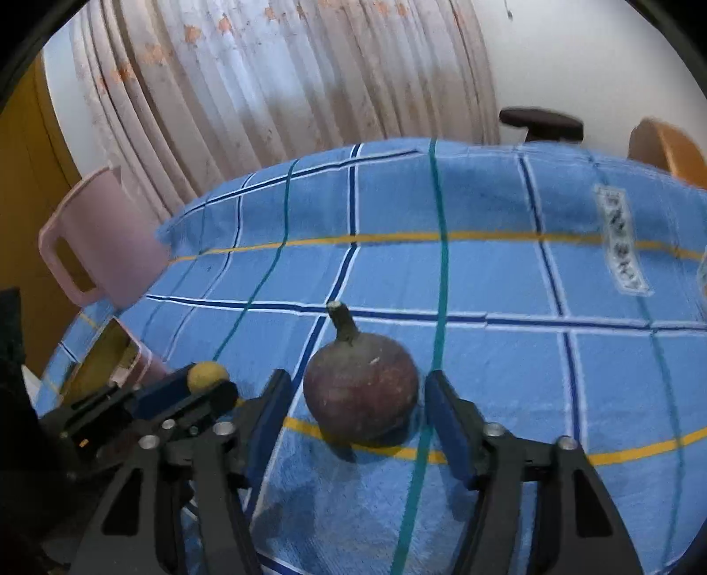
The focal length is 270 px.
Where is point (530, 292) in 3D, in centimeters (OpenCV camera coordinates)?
(10.9, -0.8, 14.5)

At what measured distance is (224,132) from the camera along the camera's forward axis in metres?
0.755

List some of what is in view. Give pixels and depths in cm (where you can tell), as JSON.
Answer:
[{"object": "pink jug", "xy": [100, 241]}, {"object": "dark purple mangosteen", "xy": [360, 392], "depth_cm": 9.7}]

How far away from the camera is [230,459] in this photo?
6.2 cm

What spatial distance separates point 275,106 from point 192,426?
3.846ft

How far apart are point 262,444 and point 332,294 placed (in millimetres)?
130

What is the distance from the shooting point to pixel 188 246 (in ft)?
1.140

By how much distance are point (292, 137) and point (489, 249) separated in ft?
3.590

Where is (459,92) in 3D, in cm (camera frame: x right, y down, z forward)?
(67.7, -139.5, 128.0)

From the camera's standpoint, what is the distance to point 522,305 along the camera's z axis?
141 millimetres

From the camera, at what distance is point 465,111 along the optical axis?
54.67 inches

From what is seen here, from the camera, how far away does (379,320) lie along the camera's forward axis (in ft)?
0.546

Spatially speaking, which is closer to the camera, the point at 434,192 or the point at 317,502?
the point at 317,502

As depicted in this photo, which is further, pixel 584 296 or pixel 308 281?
pixel 308 281

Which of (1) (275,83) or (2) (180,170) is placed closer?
(2) (180,170)

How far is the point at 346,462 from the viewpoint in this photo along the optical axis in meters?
0.113

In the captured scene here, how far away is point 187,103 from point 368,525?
1.124 meters

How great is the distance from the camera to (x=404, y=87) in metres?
1.087
